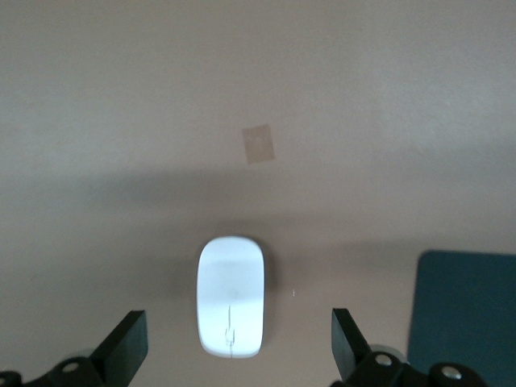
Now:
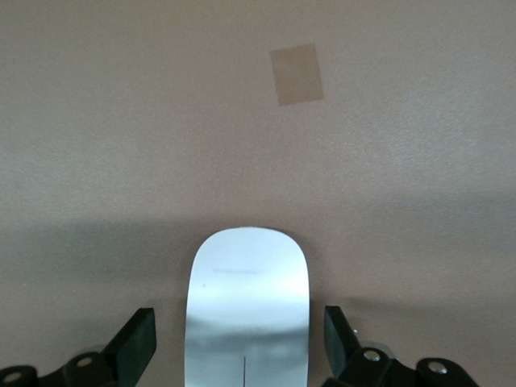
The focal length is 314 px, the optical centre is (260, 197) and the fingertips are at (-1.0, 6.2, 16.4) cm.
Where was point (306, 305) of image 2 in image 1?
[263, 284]
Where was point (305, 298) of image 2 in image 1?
[263, 281]
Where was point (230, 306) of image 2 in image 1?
[221, 283]
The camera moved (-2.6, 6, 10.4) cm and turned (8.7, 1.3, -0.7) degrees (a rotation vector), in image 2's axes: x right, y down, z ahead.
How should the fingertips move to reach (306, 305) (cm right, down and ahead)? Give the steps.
In image 1: (263, 284)
Lens distortion: small
Without the rotation = (263, 284) rotated by (-8.7, -1.3, 0.7) degrees = (254, 338)
Parallax in x = 254 - 306 = -52 px
Pixels from centre = 254 - 260 = -6 px
Depth = (focal length * move right - pixels from centre * move ahead) / parallax = (314 * (-2.6) - (-6) * 10.4) / (-52) = (-816.4 - (-62.4)) / (-52) = -754 / (-52) = 14.5 cm
Right of the camera = (x - centre x) * depth / focal length = (306 - 260) * 14.5 / 314 = 2.1 cm
Down from the camera = (y - centre y) * depth / focal length = (305 - 197) * 14.5 / 314 = 5.0 cm
From the fingertips = (right, down, depth) - fingertips = (2.1, 5.0, 14.5) - (-1.0, 6.2, 16.4) = (3.1, -1.2, -1.9) cm
Between the fingers? maybe
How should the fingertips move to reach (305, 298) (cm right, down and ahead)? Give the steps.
In image 1: (263, 281)
Lens distortion: small
Without the rotation = (263, 281) rotated by (-8.7, -1.3, 0.7) degrees = (254, 335)
Parallax in x = 254 - 305 = -51 px
Pixels from centre = 254 - 260 = -6 px
Depth = (focal length * move right - pixels from centre * move ahead) / parallax = (314 * (-2.6) - (-6) * 10.4) / (-51) = (-816.4 - (-62.4)) / (-51) = -754 / (-51) = 14.8 cm
Right of the camera = (x - centre x) * depth / focal length = (305 - 260) * 14.8 / 314 = 2.1 cm
Down from the camera = (y - centre y) * depth / focal length = (298 - 197) * 14.8 / 314 = 4.8 cm
From the fingertips = (right, down, depth) - fingertips = (2.1, 4.8, 14.8) - (-1.0, 6.2, 16.4) = (3.1, -1.4, -1.6) cm
Between the fingers? maybe
